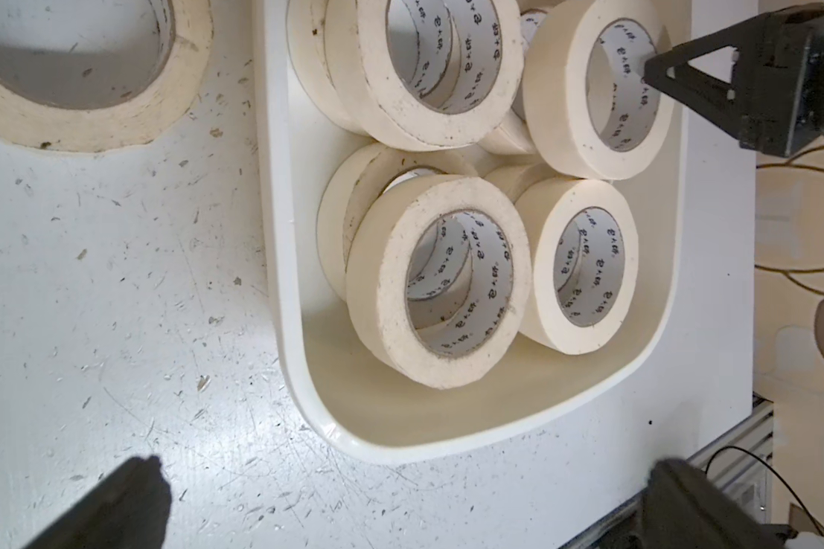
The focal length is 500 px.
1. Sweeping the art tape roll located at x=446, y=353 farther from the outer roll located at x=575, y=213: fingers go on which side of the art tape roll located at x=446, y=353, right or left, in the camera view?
Right.
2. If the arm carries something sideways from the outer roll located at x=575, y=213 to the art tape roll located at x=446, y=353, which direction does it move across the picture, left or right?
Left.
